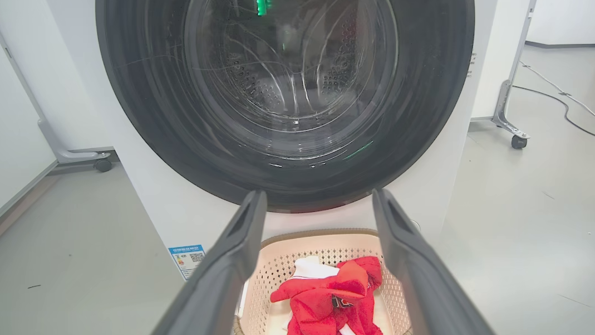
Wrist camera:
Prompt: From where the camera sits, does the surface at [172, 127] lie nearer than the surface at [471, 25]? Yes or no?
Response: no

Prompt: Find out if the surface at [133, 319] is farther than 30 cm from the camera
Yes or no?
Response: yes

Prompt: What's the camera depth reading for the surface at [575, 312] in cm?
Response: About 46.4 cm from the camera.

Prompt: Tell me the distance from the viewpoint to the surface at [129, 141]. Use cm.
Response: Somewhere near 42.0 cm.

